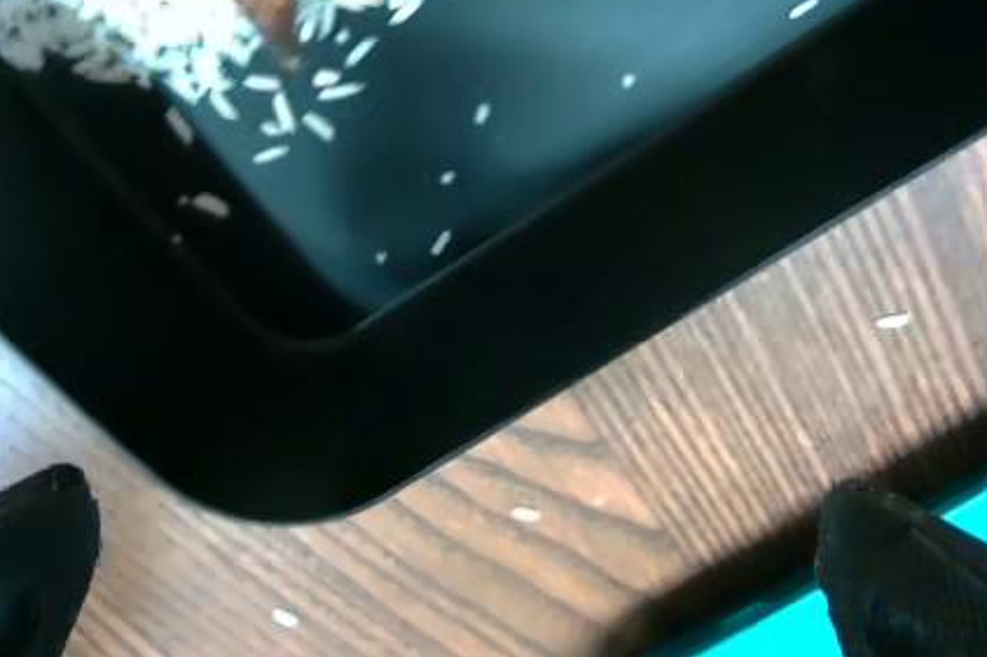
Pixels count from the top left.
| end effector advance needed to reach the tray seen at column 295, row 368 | 5 centimeters |
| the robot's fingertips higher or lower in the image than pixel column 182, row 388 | lower |
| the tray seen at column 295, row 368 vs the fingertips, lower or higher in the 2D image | higher |
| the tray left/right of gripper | left |
